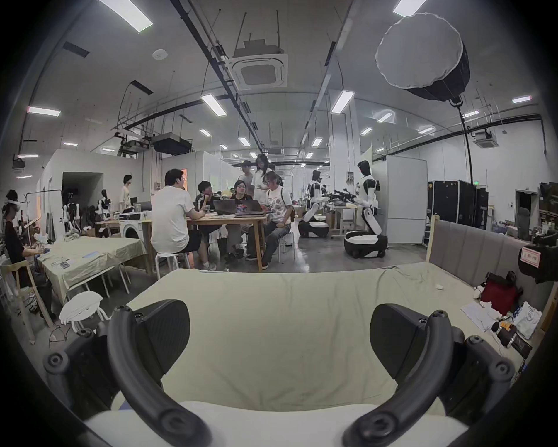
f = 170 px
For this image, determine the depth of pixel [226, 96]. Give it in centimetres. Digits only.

329.5

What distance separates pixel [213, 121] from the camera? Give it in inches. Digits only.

247.3

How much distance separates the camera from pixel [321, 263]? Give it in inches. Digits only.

90.8

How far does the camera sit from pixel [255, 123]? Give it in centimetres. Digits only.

706.3

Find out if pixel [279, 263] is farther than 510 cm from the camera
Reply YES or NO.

NO

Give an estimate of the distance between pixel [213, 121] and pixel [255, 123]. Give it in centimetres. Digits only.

198.4

